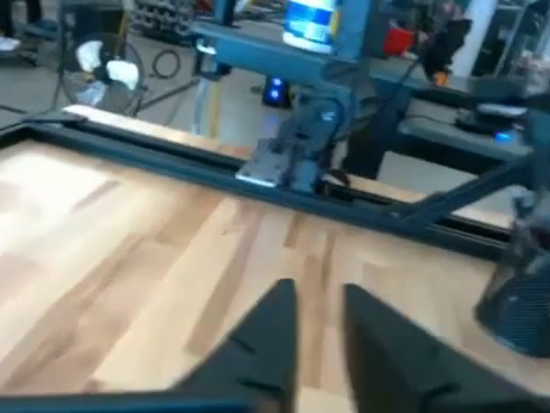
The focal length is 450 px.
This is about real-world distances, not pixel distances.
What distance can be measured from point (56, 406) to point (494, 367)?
1.341ft

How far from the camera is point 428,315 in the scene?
41.7 cm

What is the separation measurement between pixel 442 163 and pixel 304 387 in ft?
2.096

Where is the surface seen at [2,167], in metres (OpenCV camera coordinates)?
(-0.305, -0.044, 0.510)

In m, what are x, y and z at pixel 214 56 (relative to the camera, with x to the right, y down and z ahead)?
(-0.117, -0.293, 0.900)

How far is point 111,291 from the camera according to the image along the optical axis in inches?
14.18

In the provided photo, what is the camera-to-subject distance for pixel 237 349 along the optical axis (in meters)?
0.070

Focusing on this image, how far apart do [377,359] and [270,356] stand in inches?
0.80

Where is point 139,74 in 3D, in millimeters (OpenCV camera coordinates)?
(-894, -866, 3031)

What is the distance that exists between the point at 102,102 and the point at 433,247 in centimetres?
289.5

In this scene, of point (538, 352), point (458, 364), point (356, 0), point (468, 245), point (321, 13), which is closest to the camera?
point (458, 364)

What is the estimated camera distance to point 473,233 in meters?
0.587

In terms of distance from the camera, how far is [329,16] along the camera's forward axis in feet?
2.599

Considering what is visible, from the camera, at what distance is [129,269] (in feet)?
1.284

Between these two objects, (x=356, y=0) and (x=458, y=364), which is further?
(x=356, y=0)

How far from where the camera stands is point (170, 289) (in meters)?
0.378

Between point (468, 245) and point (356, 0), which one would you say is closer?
point (356, 0)

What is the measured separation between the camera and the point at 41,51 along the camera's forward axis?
3.942m

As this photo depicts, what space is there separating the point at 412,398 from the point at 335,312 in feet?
1.113

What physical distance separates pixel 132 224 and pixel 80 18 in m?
3.679

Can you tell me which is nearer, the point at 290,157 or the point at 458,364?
the point at 458,364

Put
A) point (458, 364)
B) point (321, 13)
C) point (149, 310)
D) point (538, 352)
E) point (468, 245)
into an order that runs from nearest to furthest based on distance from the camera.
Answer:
point (458, 364) < point (149, 310) < point (538, 352) < point (468, 245) < point (321, 13)

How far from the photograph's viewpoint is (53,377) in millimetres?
278
